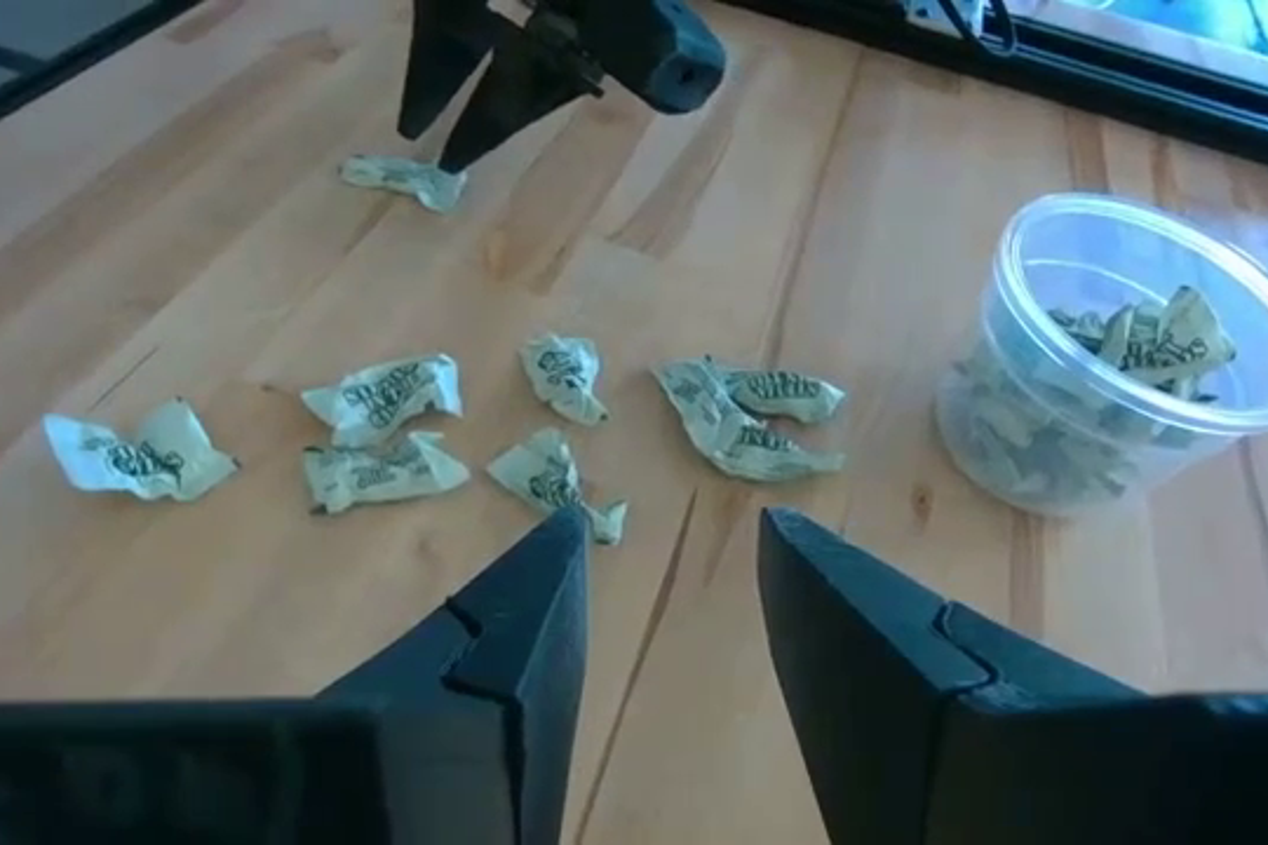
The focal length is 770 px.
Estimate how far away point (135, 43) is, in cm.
40.8
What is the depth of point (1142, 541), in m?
0.293
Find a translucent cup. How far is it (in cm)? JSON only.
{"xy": [1069, 435], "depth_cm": 25.2}
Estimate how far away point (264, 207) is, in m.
0.341
